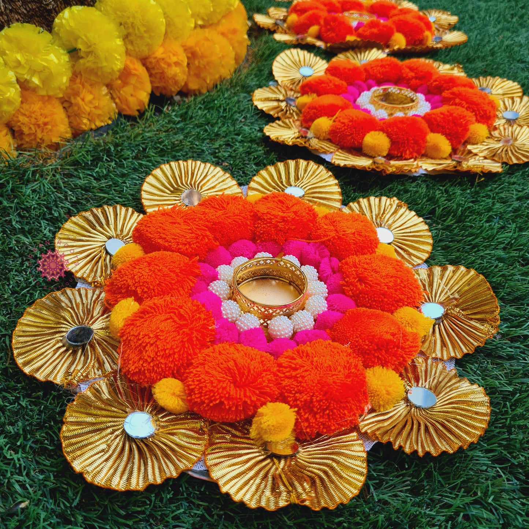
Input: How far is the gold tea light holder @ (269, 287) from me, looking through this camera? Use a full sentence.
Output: The range from the camera to the gold tea light holder @ (269, 287) is 46.1 centimetres.
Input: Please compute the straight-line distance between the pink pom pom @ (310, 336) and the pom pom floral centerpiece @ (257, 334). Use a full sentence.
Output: The 3D distance between the pink pom pom @ (310, 336) and the pom pom floral centerpiece @ (257, 334) comes to 3.0 centimetres.
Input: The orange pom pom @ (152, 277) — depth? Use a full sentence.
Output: In this image, the depth of the orange pom pom @ (152, 277) is roughly 43.6 centimetres.
